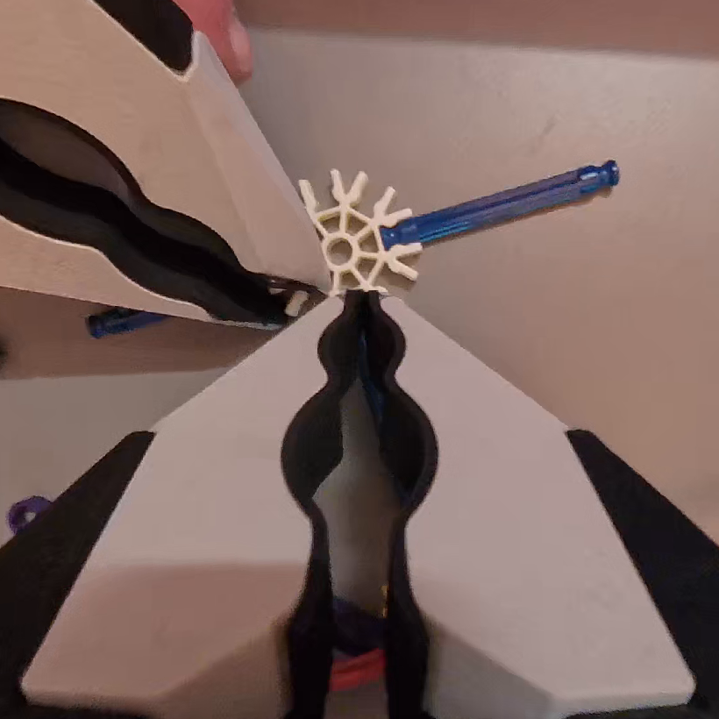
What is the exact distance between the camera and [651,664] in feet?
0.216

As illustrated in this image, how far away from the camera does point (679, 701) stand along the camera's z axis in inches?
2.49

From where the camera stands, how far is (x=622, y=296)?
0.164 meters

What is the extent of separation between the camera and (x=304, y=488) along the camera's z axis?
3.91 inches

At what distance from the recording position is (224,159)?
0.123 m
